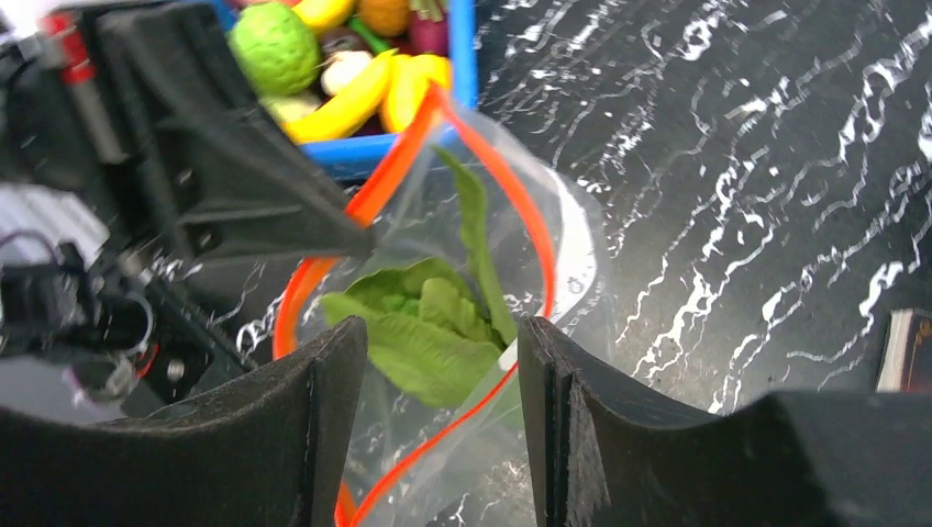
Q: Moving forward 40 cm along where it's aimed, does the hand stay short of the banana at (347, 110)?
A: No.
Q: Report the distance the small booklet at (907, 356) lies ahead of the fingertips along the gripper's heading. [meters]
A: 0.089 m.
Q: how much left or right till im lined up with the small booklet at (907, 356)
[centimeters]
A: Right by 34.4 cm.
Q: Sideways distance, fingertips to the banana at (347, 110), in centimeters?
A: Left by 8.3 cm.
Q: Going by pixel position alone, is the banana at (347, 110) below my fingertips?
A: No.
